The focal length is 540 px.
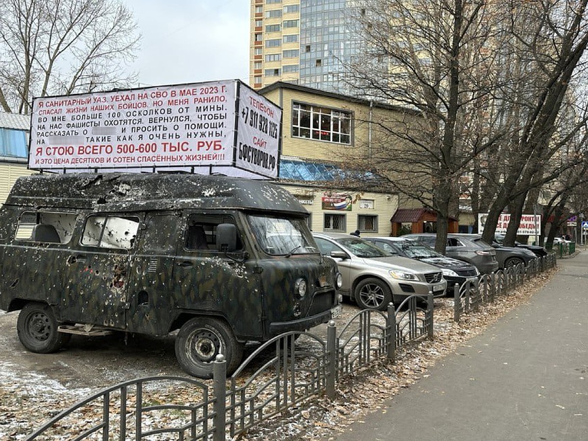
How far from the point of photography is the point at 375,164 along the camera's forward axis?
54.0 ft

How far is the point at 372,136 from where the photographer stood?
2792 cm

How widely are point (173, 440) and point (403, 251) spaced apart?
10.4m

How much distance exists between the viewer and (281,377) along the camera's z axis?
16.7 ft

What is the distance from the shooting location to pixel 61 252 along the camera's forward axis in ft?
23.1

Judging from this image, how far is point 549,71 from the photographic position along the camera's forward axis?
18.7 m

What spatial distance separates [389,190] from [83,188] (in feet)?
38.4

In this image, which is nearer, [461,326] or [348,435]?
[348,435]

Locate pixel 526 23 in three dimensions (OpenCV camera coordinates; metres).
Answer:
(7.79, -6.61, 18.06)

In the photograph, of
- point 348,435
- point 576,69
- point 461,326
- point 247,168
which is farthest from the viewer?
point 576,69

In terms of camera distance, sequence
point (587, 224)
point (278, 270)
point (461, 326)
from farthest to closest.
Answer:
point (587, 224)
point (461, 326)
point (278, 270)

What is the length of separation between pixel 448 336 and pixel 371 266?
2732 mm

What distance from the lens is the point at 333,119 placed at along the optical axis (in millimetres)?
31328

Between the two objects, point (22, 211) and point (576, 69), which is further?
point (576, 69)

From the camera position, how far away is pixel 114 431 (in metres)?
4.55

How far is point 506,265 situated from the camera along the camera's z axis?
22016 millimetres

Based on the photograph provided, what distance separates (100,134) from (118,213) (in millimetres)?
1572

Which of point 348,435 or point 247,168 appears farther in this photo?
point 247,168

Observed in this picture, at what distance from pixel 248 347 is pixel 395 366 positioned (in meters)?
2.02

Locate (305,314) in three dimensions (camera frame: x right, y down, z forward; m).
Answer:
(0.14, 1.12, 6.39)

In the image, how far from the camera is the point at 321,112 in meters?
30.6

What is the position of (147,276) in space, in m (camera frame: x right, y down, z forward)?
(-1.76, 0.67, 6.46)

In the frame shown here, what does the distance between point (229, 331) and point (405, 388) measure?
2.12 metres
